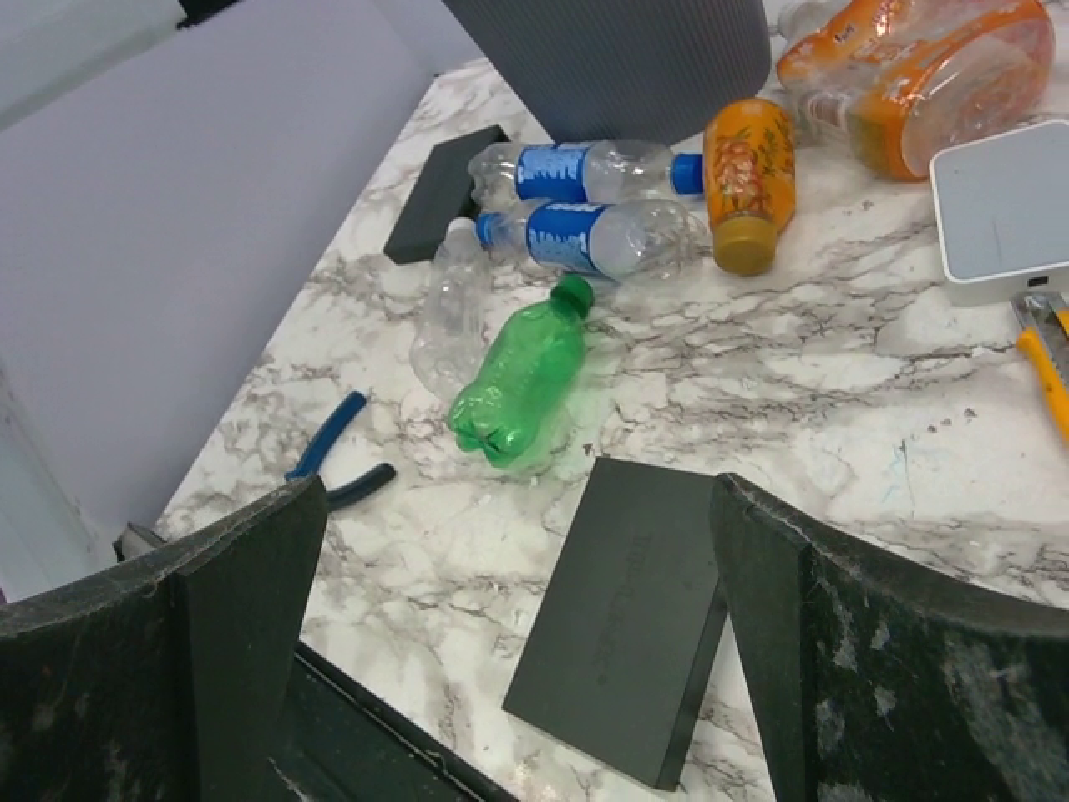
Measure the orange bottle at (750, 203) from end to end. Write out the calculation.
Physical size ≈ 12.3 cm
Edge pixels: (750, 97), (750, 274)
Apparent size = 274 - 97 = 177 px
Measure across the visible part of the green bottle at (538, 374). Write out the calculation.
Physical size ≈ 6.2 cm
Edge pixels: (492, 345), (565, 392)
Apparent size = √((565 - 492)² + (392 - 345)²) = 87 px
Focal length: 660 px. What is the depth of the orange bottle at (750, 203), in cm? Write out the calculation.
Distance from the camera = focal length × physical size / apparent size = 660 × 12.3 / 177 = 45.9 cm
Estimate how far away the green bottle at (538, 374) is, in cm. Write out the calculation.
Distance from the camera = focal length × physical size / apparent size = 660 × 6.2 / 87 = 47.0 cm
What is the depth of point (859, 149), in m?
0.41
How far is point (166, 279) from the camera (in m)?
0.75
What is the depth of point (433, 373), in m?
0.59
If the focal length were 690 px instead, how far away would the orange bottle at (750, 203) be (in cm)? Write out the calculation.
Distance from the camera = focal length × physical size / apparent size = 690 × 12.3 / 177 = 47.9 cm
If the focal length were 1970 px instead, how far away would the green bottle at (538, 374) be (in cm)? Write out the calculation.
Distance from the camera = focal length × physical size / apparent size = 1970 × 6.2 / 87 = 140.4 cm
